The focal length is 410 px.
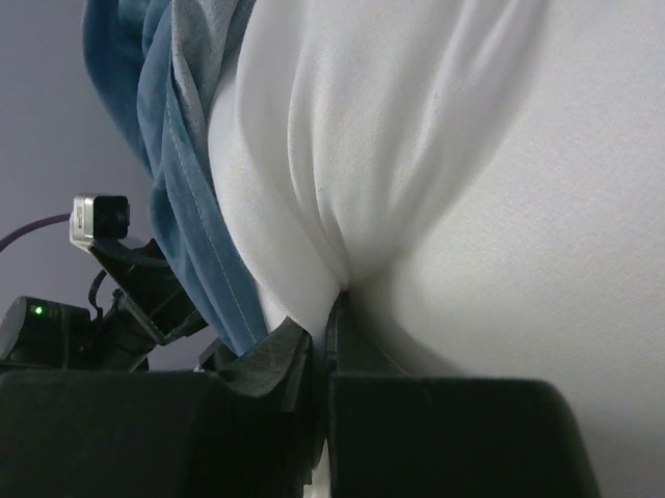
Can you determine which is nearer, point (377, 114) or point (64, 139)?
point (377, 114)

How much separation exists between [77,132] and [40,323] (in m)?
0.35

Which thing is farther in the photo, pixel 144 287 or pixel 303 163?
pixel 144 287

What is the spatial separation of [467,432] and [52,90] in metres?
0.68

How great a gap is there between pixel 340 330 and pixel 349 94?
0.06 metres

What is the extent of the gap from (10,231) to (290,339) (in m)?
0.68

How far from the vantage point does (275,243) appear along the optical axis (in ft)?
0.39

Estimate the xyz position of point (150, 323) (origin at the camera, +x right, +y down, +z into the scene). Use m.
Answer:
(-0.152, 0.061, 0.323)

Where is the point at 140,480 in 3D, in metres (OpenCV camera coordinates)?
(-0.014, 0.017, 0.029)

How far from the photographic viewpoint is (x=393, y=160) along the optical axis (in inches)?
4.08

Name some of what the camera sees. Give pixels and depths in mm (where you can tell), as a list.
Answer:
- white pillow (468, 156): 98 mm
- pillowcase (177, 156)

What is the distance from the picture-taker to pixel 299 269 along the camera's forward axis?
0.12 m

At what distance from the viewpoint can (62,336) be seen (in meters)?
0.35

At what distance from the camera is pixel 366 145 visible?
0.344 feet

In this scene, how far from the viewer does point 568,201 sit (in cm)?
8.6

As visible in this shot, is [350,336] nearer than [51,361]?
Yes

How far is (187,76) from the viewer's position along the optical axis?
13.5 cm

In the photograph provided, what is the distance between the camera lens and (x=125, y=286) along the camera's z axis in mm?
325
